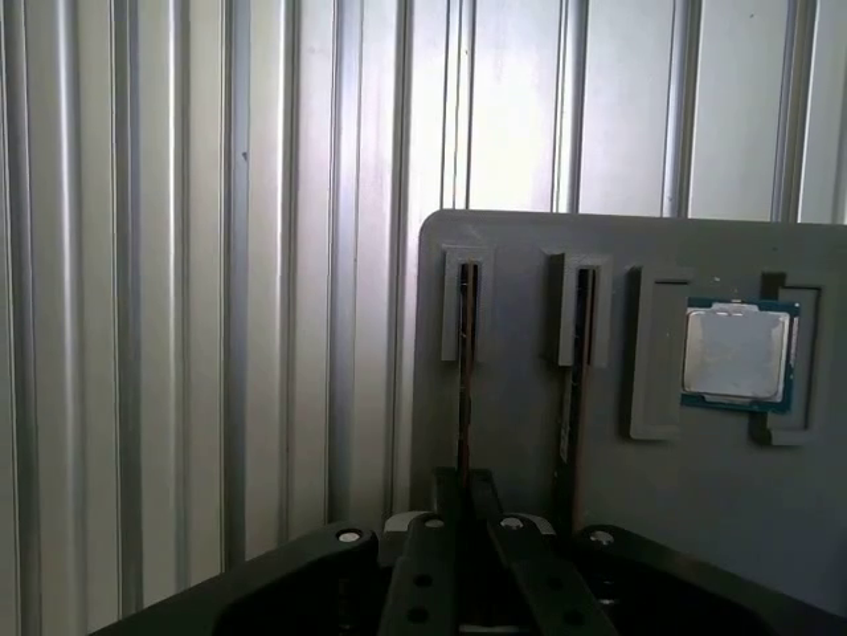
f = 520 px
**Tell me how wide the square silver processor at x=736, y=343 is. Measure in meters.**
The square silver processor at x=736, y=343: about 0.031 m.

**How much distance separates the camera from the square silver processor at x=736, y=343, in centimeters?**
Roughly 17.2 cm.

